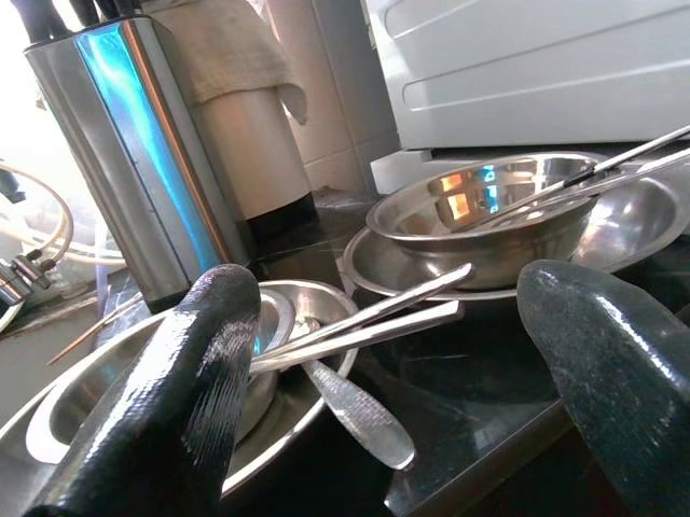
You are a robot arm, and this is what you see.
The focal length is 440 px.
depth from camera for the spot at (x=602, y=381)
Use metres. Reply in plain English.
0.074 m.

What's the camera depth reading for the spot at (x=341, y=110)? Use metres. Reply in plain English.
Depth: 0.718 m.

Depth estimate for the spot at (x=364, y=283), please. Use metres. Reply in plain English.
I'd estimate 0.246 m.

What is the distance between the camera and the spot at (x=377, y=405)? Use metres. Reply in plain English.
I'd say 0.125 m.

I need to know which of the spot at (x=169, y=168) and the spot at (x=608, y=68) is farther from the camera. Reply in plain English.
the spot at (x=169, y=168)

Find the depth of the spot at (x=279, y=28). Use metres. Reply in plain English.
It's roughly 0.656 m from the lens.

